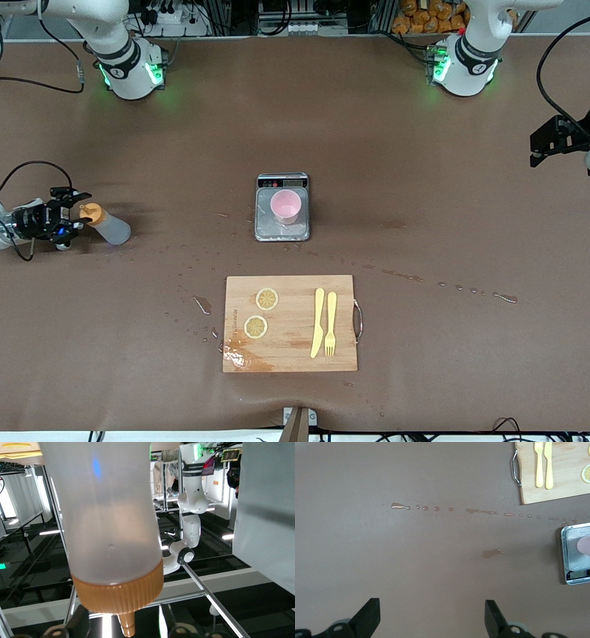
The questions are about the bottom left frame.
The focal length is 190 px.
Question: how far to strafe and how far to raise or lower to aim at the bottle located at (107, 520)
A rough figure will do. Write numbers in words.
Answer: left: zero centimetres, up: eight centimetres

